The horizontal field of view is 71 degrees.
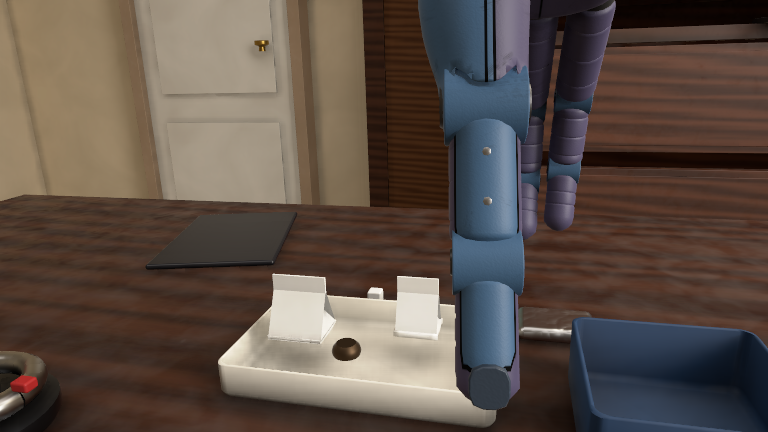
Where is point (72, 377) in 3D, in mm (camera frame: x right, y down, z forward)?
(-271, 141, 469)

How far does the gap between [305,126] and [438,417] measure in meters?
2.430

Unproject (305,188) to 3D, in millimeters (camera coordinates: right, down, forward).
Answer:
(-408, -143, 2802)

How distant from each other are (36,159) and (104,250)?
10.124 ft

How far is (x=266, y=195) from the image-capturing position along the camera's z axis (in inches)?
113.97

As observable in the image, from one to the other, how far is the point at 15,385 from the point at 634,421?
407 millimetres

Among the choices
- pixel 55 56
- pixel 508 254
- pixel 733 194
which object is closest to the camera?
pixel 508 254

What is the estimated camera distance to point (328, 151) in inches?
113.16

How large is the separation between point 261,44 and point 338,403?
2.436 meters

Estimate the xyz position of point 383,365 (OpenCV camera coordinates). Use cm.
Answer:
(0.0, 13.0, 46.7)

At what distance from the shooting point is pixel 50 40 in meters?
3.083

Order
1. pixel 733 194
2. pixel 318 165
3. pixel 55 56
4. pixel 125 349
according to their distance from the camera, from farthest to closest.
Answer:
pixel 55 56 > pixel 318 165 > pixel 733 194 > pixel 125 349

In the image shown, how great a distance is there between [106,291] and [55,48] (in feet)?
10.107

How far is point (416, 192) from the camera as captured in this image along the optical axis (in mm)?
2729

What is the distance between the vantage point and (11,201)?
1.103 meters

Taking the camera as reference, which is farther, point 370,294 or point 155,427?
point 370,294

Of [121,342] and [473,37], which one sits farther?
[121,342]

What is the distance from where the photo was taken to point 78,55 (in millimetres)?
3068

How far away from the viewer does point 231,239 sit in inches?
31.38

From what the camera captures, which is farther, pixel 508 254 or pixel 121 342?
pixel 121 342

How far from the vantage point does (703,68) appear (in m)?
1.489

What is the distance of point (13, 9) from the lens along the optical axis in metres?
3.084

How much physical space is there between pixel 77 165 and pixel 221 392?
11.023 feet
